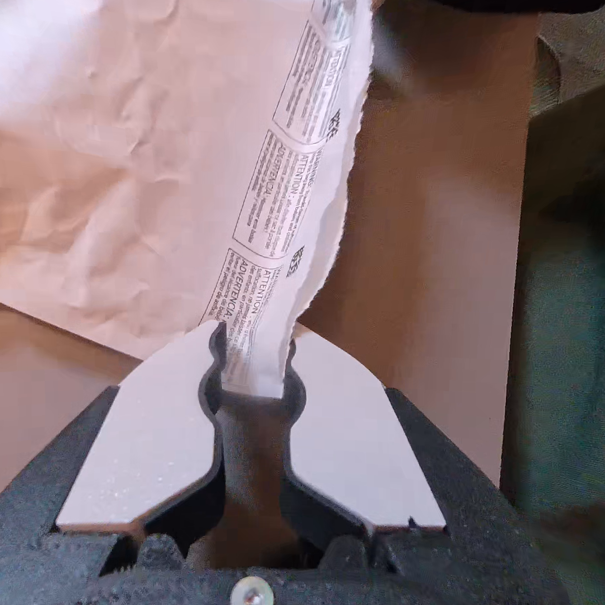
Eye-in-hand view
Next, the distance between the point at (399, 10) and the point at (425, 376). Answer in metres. 0.206 metres
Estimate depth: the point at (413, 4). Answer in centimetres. 24.5 centimetres
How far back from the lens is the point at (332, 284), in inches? 7.1 inches
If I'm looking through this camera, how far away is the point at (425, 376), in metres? 0.185 metres
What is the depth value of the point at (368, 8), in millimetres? 158 millimetres
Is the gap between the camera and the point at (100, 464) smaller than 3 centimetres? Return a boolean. false
